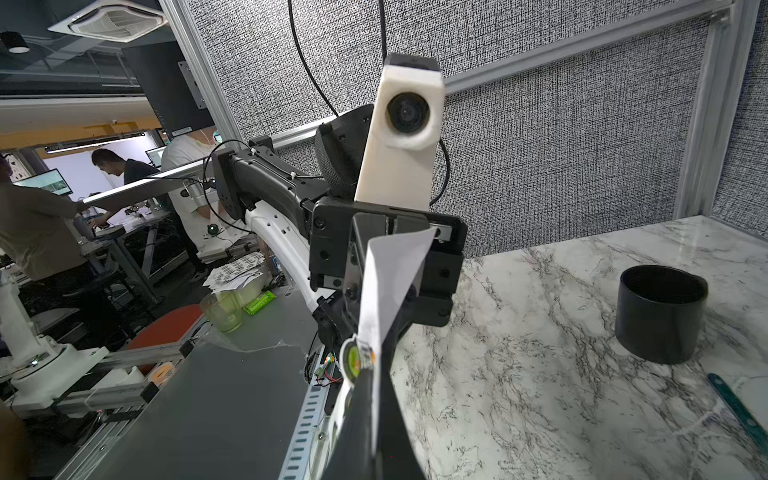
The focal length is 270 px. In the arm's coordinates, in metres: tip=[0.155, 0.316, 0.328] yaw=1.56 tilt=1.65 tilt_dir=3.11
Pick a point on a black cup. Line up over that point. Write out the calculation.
Black cup: at (665, 311)
Going straight down, the gripper lands at: (376, 386)
Error right in the picture ≈ 0.321 m
Error up in the picture ≈ 0.215 m
Picture right, in the arm's axes = (cos(yaw), sin(yaw)) = (cos(1.56), sin(1.56)) = (0.011, 1.000)
Picture up, in the arm's axes = (-sin(yaw), cos(yaw)) = (-1.000, 0.011)
Move = error right × picture right + error up × picture up = 0.321 × (0.011, 1.000) + 0.215 × (-1.000, 0.011) = (-0.211, 0.323) m
New position = tip + move = (0.155, 0.316) + (-0.211, 0.323) = (-0.056, 0.639) m
Length of the move = √((-0.211)² + 0.323²) = 0.386 m
Lined up before the move (within 0.02 m)? 0.386 ≥ 0.02, so no
